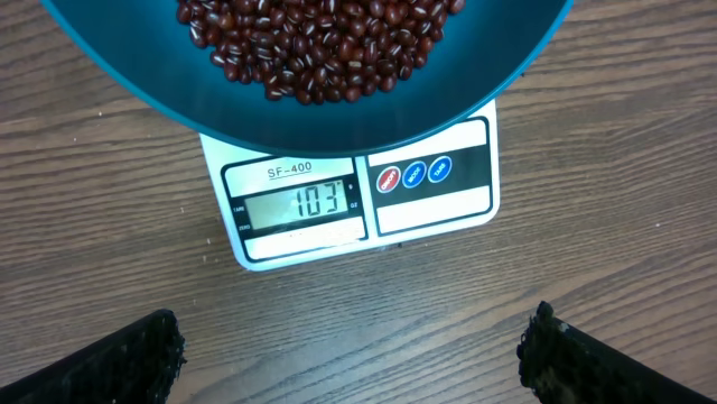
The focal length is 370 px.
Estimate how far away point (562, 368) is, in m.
0.082
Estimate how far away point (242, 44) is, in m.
0.147
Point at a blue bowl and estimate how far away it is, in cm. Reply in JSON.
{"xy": [128, 31], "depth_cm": 11.6}
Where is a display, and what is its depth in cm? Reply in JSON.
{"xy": [292, 205], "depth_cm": 19.4}
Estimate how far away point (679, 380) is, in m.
0.267
